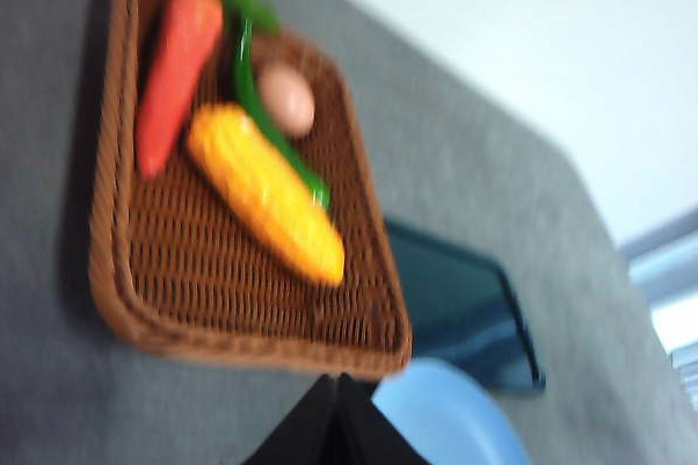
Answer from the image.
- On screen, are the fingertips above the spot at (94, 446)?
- Yes.
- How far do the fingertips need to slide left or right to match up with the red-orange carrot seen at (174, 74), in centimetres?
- Around 10.1 centimetres to the left.
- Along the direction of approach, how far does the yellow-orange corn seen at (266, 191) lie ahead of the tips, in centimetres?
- 21.7 centimetres forward.
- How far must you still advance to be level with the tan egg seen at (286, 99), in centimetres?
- That'd be 32.5 centimetres.
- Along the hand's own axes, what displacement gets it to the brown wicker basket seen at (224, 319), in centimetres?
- Measured from the fingertips in gripper coordinates, the brown wicker basket seen at (224, 319) lies 6.7 centimetres to the left, 6.9 centimetres down and 17.3 centimetres forward.
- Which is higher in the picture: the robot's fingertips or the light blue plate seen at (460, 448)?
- In the picture, the robot's fingertips appear higher than the light blue plate seen at (460, 448).
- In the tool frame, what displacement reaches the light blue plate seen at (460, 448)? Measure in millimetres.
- The TCP reaches the light blue plate seen at (460, 448) after a tool-frame translation of 98 millimetres to the right, 215 millimetres down and 237 millimetres forward.
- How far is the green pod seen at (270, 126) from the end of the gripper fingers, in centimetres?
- The fingertips are 30.3 centimetres from the green pod seen at (270, 126).
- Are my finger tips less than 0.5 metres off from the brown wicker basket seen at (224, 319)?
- Yes.
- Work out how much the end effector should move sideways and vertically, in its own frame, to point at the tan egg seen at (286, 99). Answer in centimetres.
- To center the tan egg seen at (286, 99) on the tool axis, the gripper moves 3.9 centimetres to the left and 4.6 centimetres up.
